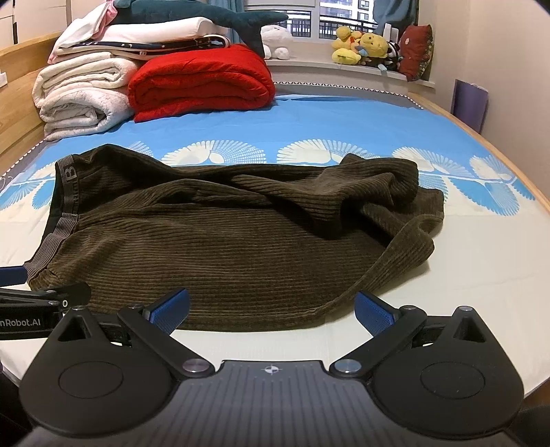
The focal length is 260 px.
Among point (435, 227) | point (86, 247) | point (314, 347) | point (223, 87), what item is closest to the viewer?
point (314, 347)

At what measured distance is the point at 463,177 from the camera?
1.795 ft

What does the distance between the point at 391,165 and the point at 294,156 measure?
0.264 meters

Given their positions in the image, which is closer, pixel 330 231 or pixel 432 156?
pixel 330 231

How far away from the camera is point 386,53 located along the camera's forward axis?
3.694ft

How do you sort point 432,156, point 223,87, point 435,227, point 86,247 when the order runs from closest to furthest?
point 86,247 → point 435,227 → point 432,156 → point 223,87

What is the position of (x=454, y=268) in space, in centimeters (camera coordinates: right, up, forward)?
(29.5, -5.8, 34.0)

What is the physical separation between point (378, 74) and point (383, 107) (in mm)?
395

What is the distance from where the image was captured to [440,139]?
729mm

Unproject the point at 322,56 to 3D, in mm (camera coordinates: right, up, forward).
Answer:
(284, 1028, 1228)

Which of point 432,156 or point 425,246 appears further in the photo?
point 432,156

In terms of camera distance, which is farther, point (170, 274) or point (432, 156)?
point (432, 156)

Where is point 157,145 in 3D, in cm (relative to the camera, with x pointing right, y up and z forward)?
(-34.5, 25.7, 67.9)

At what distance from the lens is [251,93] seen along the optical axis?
0.826 metres

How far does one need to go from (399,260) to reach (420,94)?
1.436m

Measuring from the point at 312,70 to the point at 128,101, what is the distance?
938mm

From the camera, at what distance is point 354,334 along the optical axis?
26.9 centimetres

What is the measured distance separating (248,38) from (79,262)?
1023mm

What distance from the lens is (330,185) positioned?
0.386m

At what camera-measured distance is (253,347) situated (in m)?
0.263

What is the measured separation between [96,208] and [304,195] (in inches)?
16.59

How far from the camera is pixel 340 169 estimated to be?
18.62 inches

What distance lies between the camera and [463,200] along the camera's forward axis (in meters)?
0.471
